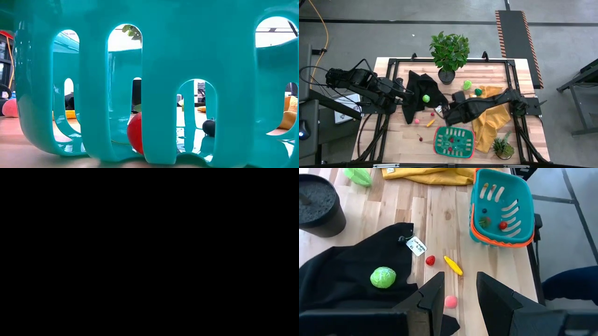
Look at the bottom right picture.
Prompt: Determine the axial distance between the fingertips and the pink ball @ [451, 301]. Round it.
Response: 20 cm

